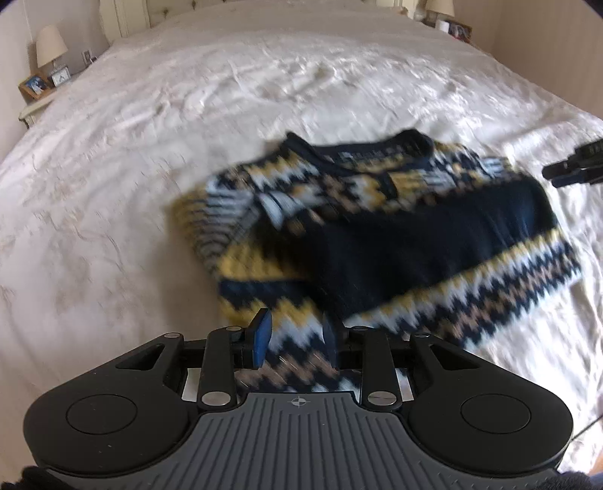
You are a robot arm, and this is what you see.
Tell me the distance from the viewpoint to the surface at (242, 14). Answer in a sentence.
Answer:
The range from the camera to the surface at (242, 14) is 85.5 cm.
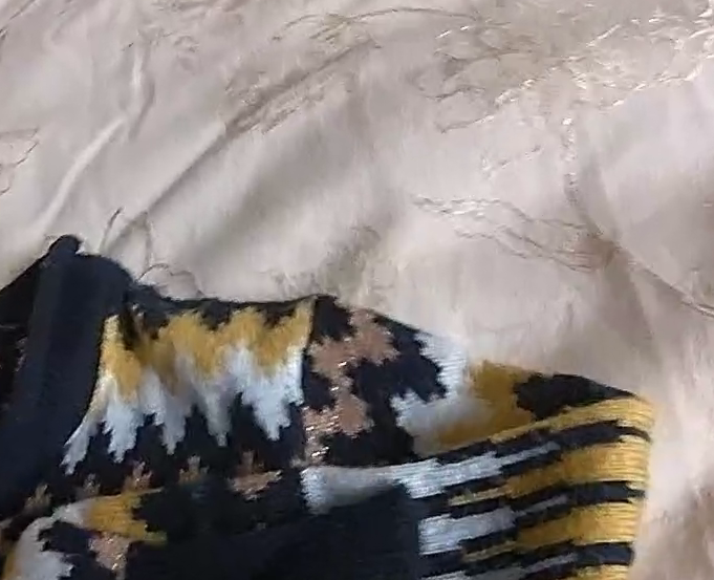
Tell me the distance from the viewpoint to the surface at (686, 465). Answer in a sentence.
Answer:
The range from the camera to the surface at (686, 465) is 14.4 cm.
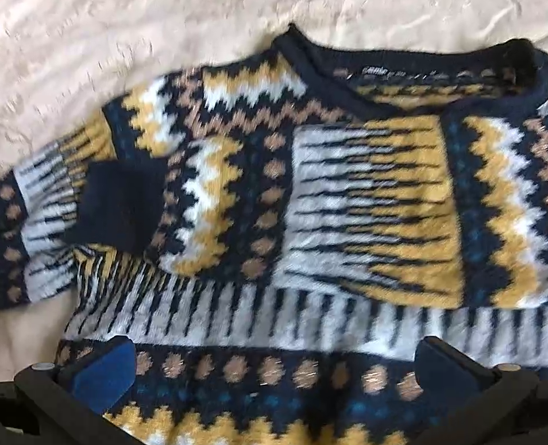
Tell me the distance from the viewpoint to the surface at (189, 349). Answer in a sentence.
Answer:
The range from the camera to the surface at (189, 349) is 19.5 cm.
